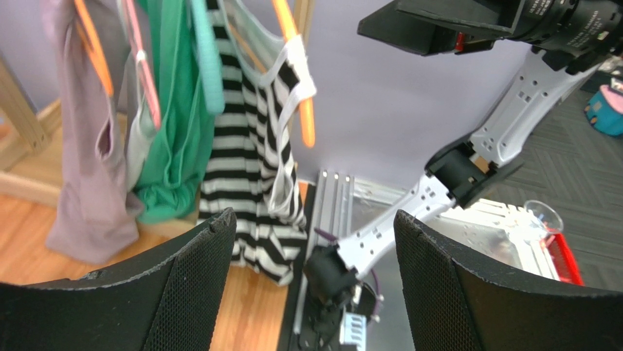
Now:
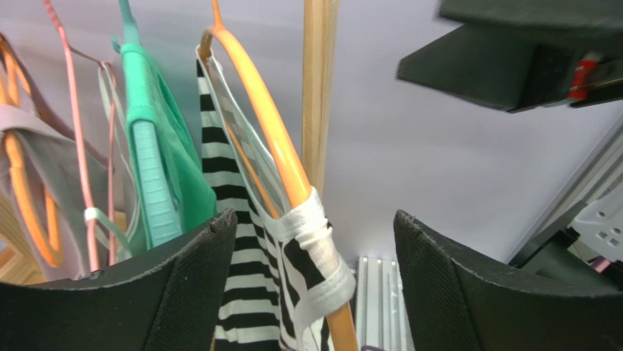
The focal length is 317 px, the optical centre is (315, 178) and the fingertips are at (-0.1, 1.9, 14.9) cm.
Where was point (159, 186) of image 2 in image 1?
[208, 34]
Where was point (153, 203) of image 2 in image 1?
[204, 41]
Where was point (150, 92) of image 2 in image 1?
out of view
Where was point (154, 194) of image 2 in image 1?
[204, 37]
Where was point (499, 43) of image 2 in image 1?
out of view
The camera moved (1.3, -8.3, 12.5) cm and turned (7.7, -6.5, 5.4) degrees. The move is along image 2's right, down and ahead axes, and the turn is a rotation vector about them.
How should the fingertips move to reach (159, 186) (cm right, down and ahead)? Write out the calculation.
Match in image 1: (208, 34)
Lens distortion: small
Corrected for the turn = (208, 34) rotated by (-7.7, 6.5, -5.4) degrees = (241, 94)
Shift in y = 94 − 186 = -92 px
Pixels from centre = 94 − 178 = -84 px
Depth = (focal length × move down − pixels from centre × move ahead) / shift = (317 × (-8.3) − (-84) × 12.5) / (-92) = (-2631.1 − (-1050)) / (-92) = -1581.1 / (-92) = 17.2 cm
Right of the camera ≈ -8.6 cm
Down from the camera ≈ 0.5 cm
Offset = (right, down, depth) − fingertips = (-8.6, 0.5, 17.2) − (-0.1, 1.9, 14.9) = (-8.5, -1.4, 2.3) cm
If I closed now, would that point be between the fingertips? no
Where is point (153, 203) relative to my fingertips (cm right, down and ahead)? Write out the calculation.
Match in image 1: (204, 41)
Lens distortion: small
Corrected for the turn = (204, 41) rotated by (-7.7, 6.5, -5.4) degrees = (237, 101)
Shift in y = 101 − 203 = -102 px
Pixels from centre = 101 − 178 = -77 px
Depth = (focal length × move down − pixels from centre × move ahead) / shift = (317 × (-8.3) − (-77) × 12.5) / (-102) = (-2631.1 − (-962.5)) / (-102) = -1668.6 / (-102) = 16.4 cm
Right of the camera = (x − centre x) × depth / focal length = (153 − 315) × 16.4 / 317 = -8.4 cm
Down from the camera = (y − centre y) × depth / focal length = (203 − 178) × 16.4 / 317 = 1.3 cm
Offset = (right, down, depth) − fingertips = (-8.4, 1.3, 16.4) − (-0.1, 1.9, 14.9) = (-8.3, -0.6, 1.5) cm
If I closed now, would that point be between the fingertips? no
